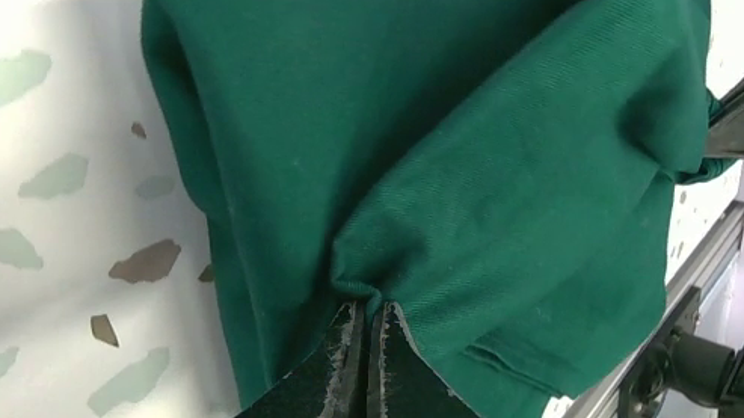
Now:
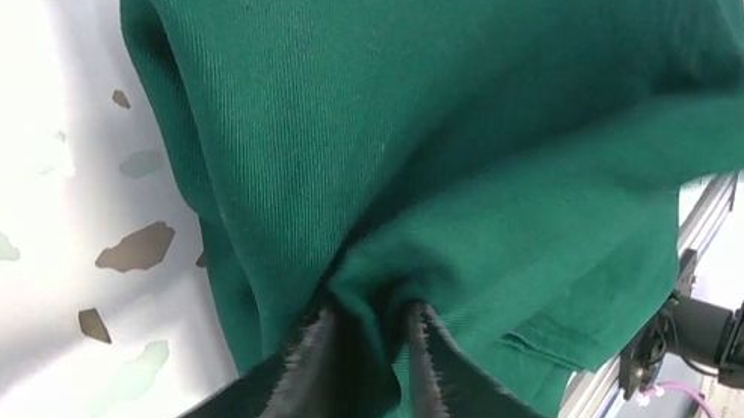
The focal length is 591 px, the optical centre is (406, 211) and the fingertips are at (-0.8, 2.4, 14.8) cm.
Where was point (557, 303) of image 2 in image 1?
[537, 327]
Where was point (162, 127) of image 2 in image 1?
[174, 140]
